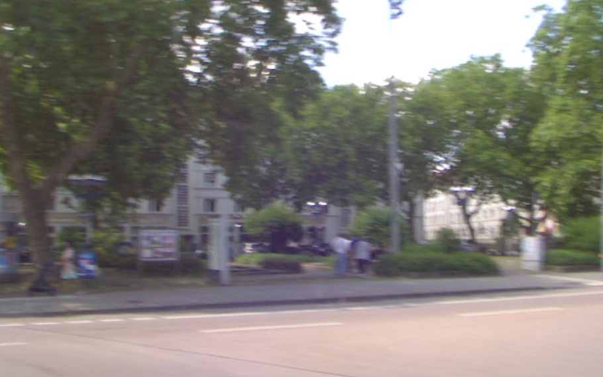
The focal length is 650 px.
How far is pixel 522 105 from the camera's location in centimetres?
5841

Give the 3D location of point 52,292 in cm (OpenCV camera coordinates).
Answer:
(-749, 302, 1947)

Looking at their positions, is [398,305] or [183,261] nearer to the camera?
[398,305]

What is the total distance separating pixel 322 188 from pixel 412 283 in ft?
94.5

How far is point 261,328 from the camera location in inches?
458

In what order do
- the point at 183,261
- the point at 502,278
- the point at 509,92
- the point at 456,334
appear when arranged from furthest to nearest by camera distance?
the point at 509,92, the point at 183,261, the point at 502,278, the point at 456,334

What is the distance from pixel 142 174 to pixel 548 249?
1999cm

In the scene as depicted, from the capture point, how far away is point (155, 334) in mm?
10940

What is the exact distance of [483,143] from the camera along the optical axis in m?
57.2

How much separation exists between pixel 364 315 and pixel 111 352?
672 centimetres

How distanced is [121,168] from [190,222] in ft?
152

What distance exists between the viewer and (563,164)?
57.3 metres

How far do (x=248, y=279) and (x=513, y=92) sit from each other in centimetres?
3915

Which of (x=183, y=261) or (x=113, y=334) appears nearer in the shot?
(x=113, y=334)

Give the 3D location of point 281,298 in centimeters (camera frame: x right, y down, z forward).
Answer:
(-54, 297, 1815)

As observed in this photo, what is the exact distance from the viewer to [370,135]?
58154 millimetres

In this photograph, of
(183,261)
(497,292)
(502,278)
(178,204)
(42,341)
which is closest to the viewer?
(42,341)

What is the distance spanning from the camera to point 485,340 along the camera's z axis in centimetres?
995

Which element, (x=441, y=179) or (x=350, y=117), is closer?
(x=350, y=117)

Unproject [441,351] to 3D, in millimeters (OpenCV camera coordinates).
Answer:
(1917, 2145, 8813)

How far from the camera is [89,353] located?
888 cm

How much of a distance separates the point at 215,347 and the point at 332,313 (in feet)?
19.1

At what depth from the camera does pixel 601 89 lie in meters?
51.4
